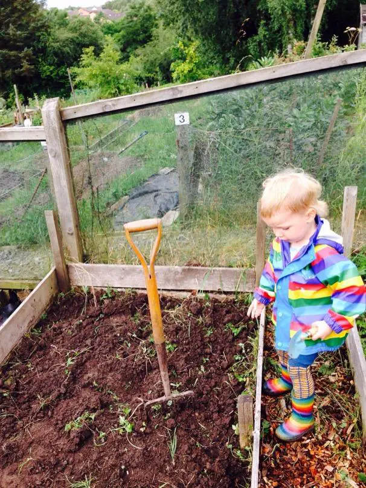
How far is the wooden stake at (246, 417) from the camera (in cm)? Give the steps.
Edge pixels: (244, 394), (245, 447)
Actual span ≈ 25.7 cm
Span in pixels = sqrt((245 - 244)^2 + (447 - 394)^2) = 53 px
Focal length ≈ 390 px
Distance = focal length * actual span / span in pixels = 390 * 25.7 / 53 = 189.1 cm
